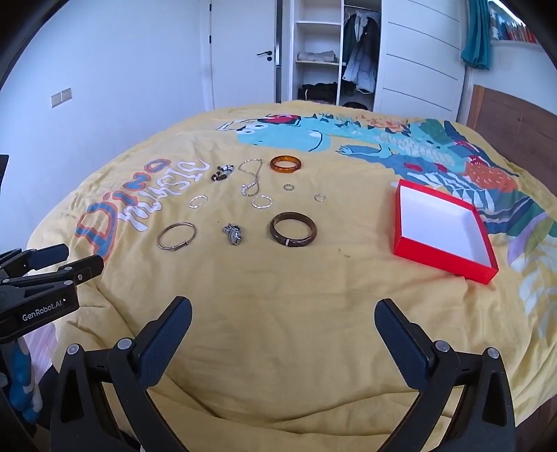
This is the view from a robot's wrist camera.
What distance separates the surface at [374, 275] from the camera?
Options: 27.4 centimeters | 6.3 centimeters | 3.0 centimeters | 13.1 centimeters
27.4 centimeters

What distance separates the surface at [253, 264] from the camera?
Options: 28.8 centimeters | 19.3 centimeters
28.8 centimeters

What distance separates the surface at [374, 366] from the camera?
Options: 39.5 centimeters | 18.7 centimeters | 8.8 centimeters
18.7 centimeters

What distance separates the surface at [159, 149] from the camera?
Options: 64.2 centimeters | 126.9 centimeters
64.2 centimeters

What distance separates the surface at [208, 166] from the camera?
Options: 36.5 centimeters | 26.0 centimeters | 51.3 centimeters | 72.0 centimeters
51.3 centimeters

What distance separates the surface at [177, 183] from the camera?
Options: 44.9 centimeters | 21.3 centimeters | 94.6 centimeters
44.9 centimeters

